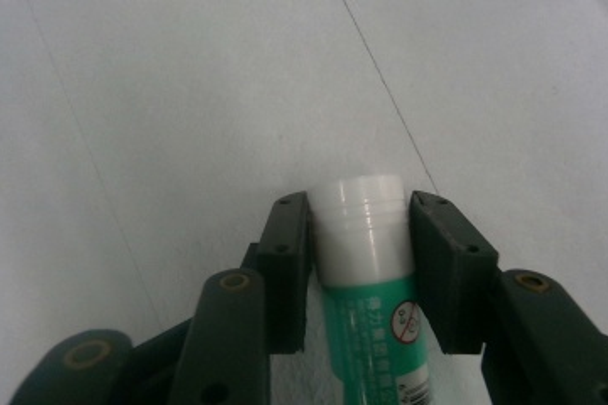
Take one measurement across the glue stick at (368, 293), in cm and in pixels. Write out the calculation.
True size ~ 2.1 cm
Opposite edges: (323, 300), (415, 287)
Size in the image = sqrt((415 - 323)**2 + (300 - 287)**2) = 93 px
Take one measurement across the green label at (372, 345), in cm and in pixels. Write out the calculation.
True size ~ 2.0 cm
Opposite edges: (331, 351), (423, 339)
Size in the image = sqrt((423 - 331)**2 + (351 - 339)**2) = 93 px
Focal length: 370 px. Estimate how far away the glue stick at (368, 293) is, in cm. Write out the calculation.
Depth = focal length * true size / size in the image = 370 * 2.1 / 93 = 8.4 cm
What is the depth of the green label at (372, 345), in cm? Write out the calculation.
Depth = focal length * true size / size in the image = 370 * 2.0 / 93 = 8.0 cm
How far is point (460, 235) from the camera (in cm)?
7.2
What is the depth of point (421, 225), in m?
0.083
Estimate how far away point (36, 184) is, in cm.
11.0
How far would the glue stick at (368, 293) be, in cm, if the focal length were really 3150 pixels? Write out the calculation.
Depth = focal length * true size / size in the image = 3150 * 2.1 / 93 = 71.1 cm
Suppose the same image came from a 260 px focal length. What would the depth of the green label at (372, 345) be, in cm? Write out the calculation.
Depth = focal length * true size / size in the image = 260 * 2.0 / 93 = 5.6 cm
